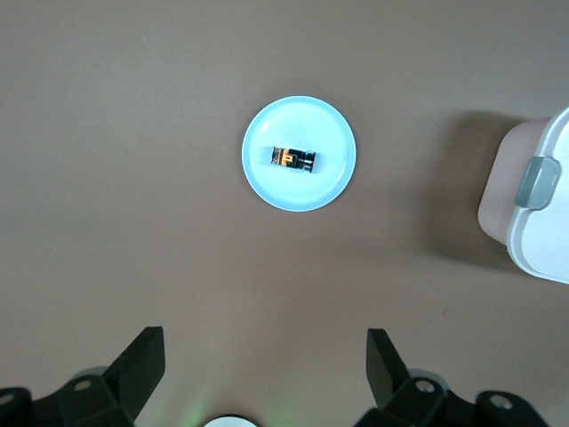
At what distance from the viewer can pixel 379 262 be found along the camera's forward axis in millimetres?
620

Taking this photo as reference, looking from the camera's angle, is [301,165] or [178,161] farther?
[178,161]

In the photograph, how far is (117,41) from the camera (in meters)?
0.548

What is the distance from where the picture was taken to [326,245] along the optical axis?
61.4 cm

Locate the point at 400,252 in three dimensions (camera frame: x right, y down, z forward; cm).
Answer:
(20.2, 6.2, 61.4)

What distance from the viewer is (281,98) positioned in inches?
22.12

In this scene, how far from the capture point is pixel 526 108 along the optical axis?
556mm

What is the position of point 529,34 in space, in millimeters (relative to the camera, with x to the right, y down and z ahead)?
(377, -285, 532)

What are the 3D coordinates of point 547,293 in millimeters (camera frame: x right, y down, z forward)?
(476, 139, 625)

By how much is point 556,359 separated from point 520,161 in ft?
1.423

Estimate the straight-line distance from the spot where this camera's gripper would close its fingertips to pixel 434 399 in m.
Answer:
0.085

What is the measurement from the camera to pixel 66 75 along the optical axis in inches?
22.09

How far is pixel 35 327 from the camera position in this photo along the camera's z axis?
2.180ft

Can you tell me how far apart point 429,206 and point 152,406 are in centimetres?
66.9

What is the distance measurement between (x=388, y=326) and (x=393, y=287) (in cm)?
7.8

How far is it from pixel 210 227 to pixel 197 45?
0.299 m

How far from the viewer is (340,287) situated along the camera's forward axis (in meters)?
0.632

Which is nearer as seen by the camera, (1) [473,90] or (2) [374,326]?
(1) [473,90]

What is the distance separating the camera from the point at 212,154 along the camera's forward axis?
0.584 m

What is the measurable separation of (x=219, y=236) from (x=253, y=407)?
0.364 m

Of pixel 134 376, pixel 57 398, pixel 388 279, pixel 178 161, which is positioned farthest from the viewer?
pixel 388 279

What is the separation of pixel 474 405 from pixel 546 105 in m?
0.626

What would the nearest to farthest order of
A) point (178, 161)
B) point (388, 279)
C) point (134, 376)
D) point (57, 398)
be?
point (57, 398) < point (134, 376) < point (178, 161) < point (388, 279)

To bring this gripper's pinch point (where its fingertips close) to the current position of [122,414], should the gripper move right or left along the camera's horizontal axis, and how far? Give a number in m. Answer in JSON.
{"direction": "left", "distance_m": 0.031}

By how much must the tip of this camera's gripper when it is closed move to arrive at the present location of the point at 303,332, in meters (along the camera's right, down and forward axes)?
(0.041, 0.156, 0.489)

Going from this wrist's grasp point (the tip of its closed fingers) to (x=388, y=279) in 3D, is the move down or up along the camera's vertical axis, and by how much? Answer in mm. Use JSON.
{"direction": "down", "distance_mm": 51}

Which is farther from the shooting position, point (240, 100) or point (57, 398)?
point (240, 100)
